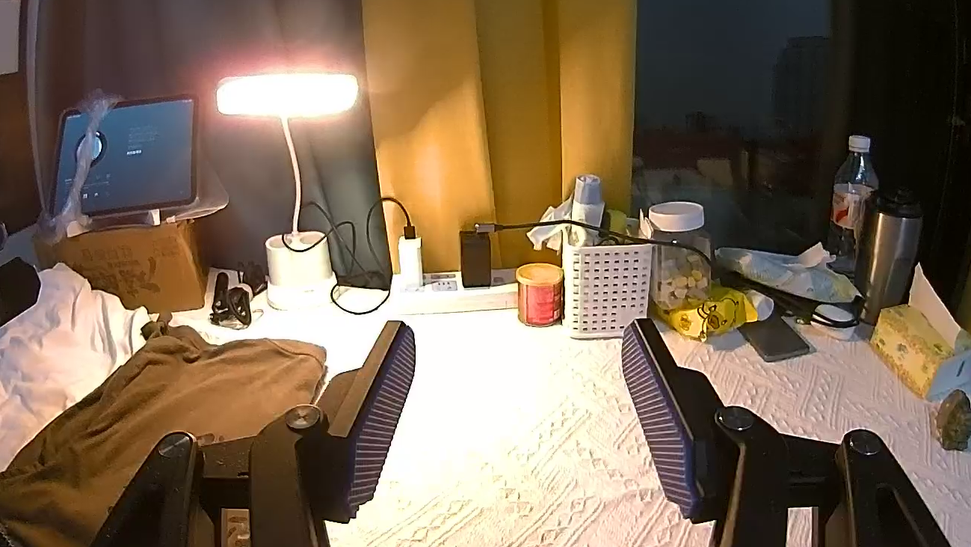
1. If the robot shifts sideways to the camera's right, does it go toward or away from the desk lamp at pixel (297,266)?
away from
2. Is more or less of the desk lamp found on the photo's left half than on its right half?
more
